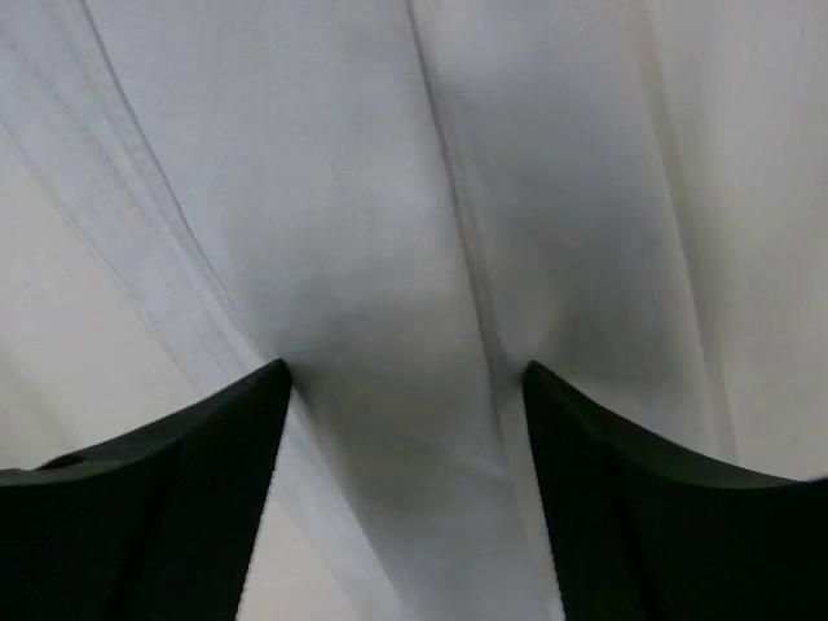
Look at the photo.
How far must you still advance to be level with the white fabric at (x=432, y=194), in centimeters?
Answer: around 1.5 cm
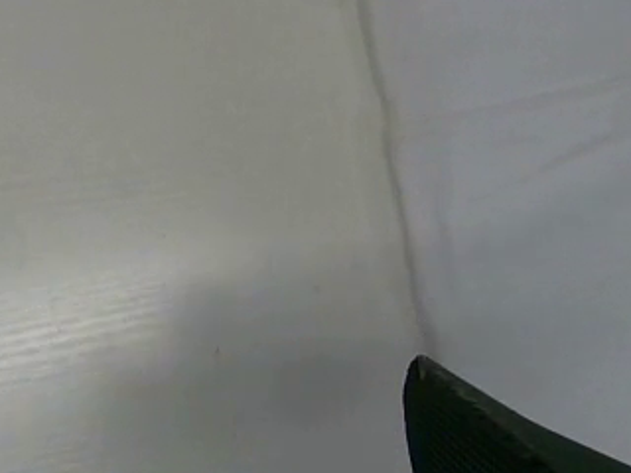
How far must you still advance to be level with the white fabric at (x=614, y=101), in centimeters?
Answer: around 19.9 cm
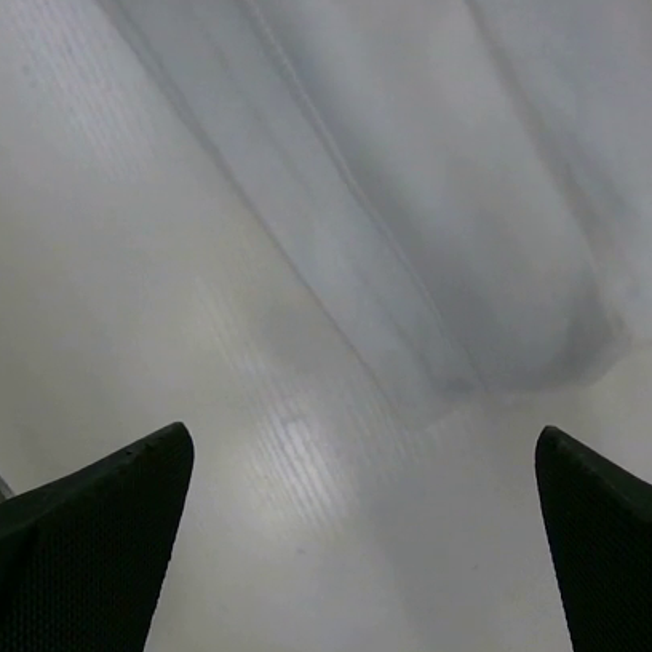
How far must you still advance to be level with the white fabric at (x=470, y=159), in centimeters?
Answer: around 13.1 cm
